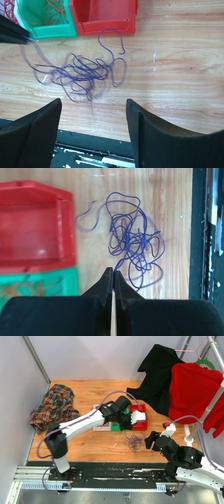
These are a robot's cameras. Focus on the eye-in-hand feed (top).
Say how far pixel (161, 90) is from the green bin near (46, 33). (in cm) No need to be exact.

My estimate is 27 centimeters.

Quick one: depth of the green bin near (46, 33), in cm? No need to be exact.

33 centimeters, roughly.

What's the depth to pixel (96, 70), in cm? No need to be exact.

The camera is 33 centimeters from pixel (96, 70).

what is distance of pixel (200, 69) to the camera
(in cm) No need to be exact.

29 centimeters from the camera.

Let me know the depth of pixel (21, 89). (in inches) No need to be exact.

The depth is 15 inches.

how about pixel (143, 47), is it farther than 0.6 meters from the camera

no

